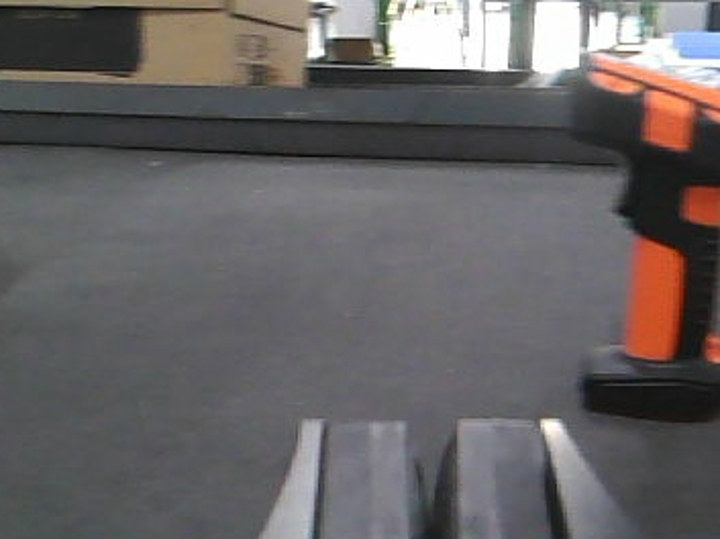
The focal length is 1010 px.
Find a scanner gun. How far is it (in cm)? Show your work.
Pixel: (665, 246)
Opposite edges: (626, 414), (676, 67)
Size in pixels = √((676 - 626)² + (414 - 67)²) = 351 px
Real size ≈ 17.3 cm
Depth = focal length · real size / size in pixels = 1010 · 17.3 / 351 = 49.8 cm
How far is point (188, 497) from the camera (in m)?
0.454
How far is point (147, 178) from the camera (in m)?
1.074
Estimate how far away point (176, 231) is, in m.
0.872
